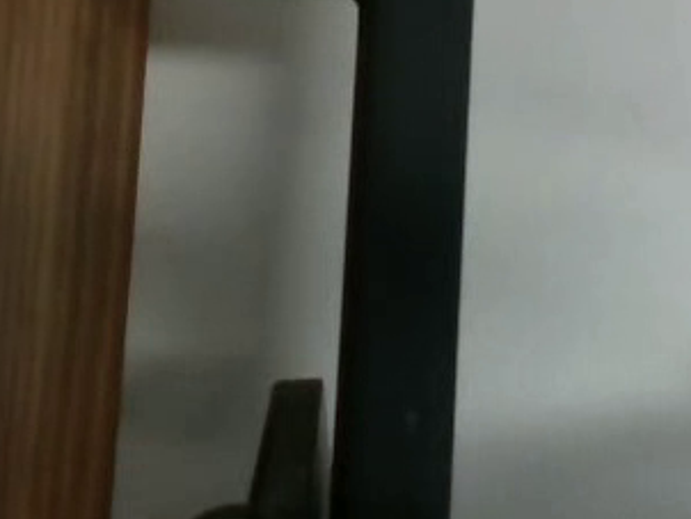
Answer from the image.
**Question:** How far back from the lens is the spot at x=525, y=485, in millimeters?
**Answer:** Roughly 209mm.

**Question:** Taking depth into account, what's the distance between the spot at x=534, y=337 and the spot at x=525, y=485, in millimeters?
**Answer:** Estimated: 23mm.

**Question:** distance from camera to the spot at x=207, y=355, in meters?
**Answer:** 0.215m, roughly.

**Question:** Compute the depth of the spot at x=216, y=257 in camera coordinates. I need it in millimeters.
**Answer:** Estimated at 217mm.

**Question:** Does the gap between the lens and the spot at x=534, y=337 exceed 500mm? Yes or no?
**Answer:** No.

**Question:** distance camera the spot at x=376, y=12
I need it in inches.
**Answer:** 6.4in.

